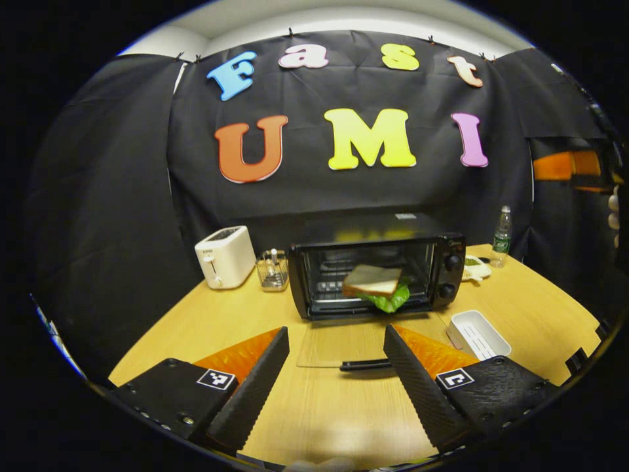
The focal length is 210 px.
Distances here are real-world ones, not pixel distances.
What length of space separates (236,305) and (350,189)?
54.0 centimetres

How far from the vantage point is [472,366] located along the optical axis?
0.055 m

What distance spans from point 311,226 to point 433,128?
2.133 feet

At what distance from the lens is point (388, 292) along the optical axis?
1.077 ft

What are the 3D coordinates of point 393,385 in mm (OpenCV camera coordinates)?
(106, 248, 212)

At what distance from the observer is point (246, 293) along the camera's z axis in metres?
0.515

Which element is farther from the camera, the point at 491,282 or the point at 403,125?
the point at 403,125

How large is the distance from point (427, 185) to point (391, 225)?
40.5cm

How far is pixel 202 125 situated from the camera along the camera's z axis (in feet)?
2.168

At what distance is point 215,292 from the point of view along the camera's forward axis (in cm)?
52.5

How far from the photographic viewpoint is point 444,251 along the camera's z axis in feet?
1.004

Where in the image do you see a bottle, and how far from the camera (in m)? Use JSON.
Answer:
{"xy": [502, 227], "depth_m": 0.411}

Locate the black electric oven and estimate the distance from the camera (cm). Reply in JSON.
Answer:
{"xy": [378, 259], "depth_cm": 52.2}

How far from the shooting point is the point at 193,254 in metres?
0.809

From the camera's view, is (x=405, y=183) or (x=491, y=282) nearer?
(x=491, y=282)

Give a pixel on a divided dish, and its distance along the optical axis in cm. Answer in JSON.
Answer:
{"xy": [476, 268], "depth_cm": 44.5}

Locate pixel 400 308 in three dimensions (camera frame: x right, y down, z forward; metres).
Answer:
(0.162, 0.158, 0.354)

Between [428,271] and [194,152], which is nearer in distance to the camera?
[428,271]

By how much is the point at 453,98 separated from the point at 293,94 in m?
0.661

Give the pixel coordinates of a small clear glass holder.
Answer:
(273, 269)

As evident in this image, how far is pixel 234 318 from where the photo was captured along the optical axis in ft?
1.364
